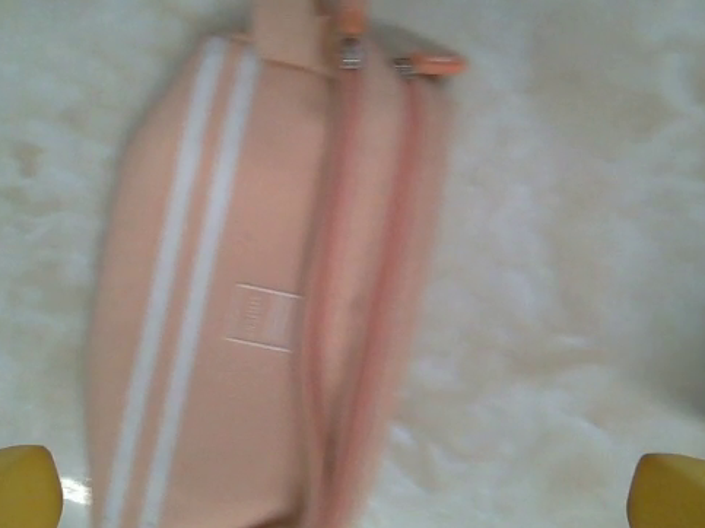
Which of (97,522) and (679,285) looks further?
(679,285)

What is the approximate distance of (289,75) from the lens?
0.701 feet

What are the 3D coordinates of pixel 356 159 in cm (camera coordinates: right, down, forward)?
(0.2, -3.9, 21.5)

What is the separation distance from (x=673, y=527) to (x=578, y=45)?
0.21m

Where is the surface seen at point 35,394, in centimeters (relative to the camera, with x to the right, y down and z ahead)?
(-12.7, 5.2, 22.5)

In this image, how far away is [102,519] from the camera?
0.21 m

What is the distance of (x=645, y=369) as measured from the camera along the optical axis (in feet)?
0.86

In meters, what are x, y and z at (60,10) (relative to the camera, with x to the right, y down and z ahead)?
(-0.111, -0.097, 0.216)

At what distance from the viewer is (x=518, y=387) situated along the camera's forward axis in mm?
255

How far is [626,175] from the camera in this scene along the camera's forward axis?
0.25 meters

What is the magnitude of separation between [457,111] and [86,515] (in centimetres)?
22.7

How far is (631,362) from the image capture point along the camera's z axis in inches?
10.30

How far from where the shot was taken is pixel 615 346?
10.23 inches

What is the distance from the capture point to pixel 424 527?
25.3cm

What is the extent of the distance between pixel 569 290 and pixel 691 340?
0.214 feet

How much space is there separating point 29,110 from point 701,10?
0.28 m

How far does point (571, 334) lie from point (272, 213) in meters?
0.14

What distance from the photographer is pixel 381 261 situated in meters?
0.22

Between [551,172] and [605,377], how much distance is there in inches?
3.76
